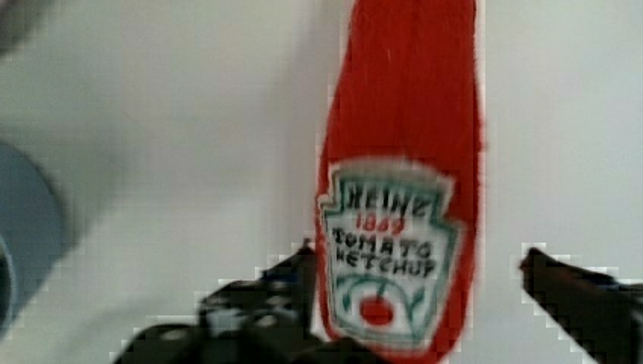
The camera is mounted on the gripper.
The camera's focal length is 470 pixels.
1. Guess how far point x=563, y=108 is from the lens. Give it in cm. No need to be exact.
Close to 22cm.
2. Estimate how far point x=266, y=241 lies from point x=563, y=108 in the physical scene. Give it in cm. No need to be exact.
It comes to 15cm.
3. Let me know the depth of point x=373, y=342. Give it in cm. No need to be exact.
It's 18cm away.
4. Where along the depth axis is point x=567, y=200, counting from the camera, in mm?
Point x=567, y=200 sits about 223mm away.
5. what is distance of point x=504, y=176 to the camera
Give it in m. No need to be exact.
I'd say 0.23m.
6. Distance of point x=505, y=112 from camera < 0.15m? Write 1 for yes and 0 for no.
0
